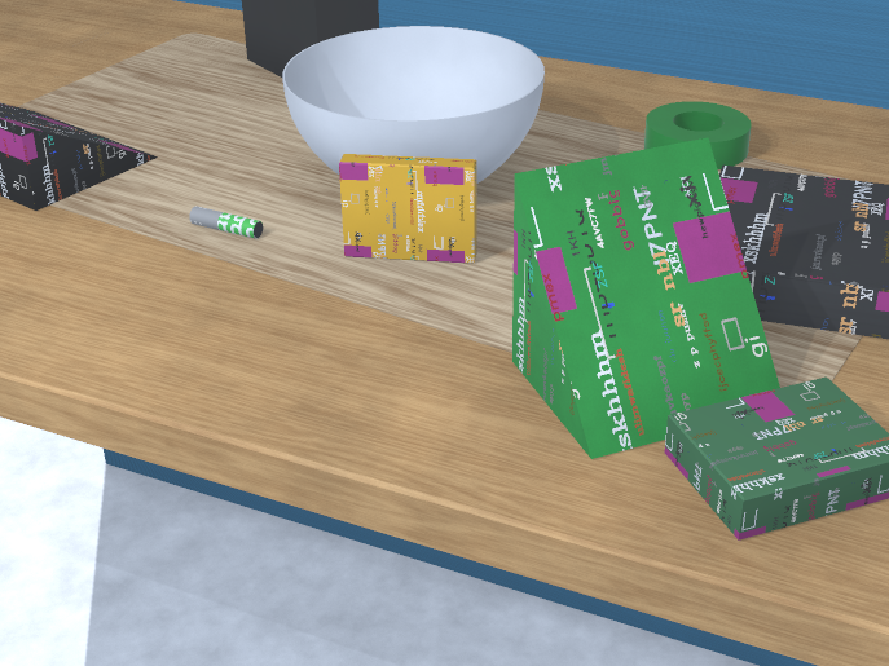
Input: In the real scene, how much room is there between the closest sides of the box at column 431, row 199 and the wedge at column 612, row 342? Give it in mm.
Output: 97
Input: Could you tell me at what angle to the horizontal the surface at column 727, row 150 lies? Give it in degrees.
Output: 90
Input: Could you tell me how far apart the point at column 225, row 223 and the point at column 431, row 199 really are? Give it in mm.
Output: 126
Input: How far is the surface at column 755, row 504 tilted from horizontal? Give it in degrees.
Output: 89
